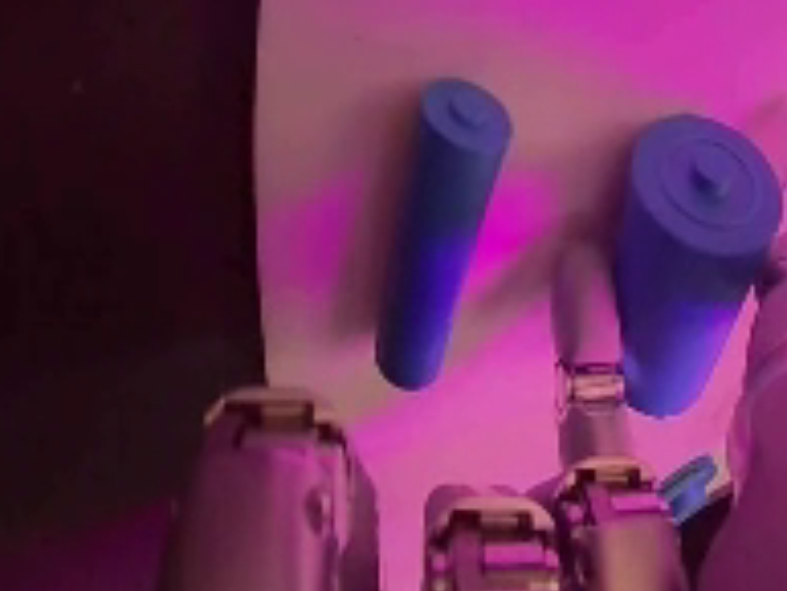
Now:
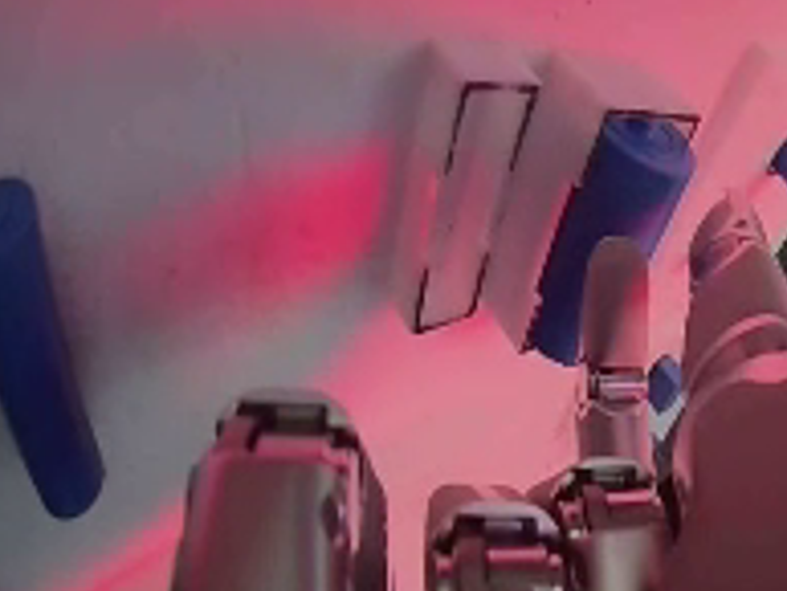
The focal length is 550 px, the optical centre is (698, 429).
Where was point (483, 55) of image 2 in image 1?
out of view
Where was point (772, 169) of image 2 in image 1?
out of view
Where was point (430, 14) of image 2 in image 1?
out of view
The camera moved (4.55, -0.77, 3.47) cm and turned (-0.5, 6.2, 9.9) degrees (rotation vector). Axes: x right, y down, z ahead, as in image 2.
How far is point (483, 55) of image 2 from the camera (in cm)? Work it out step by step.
Same point in image 1: out of view, so can't triangulate
Depth by eye ≈ 9.3 cm
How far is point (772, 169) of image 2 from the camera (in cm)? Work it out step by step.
Same point in image 1: out of view, so can't triangulate
Depth by eye ≈ 23.2 cm
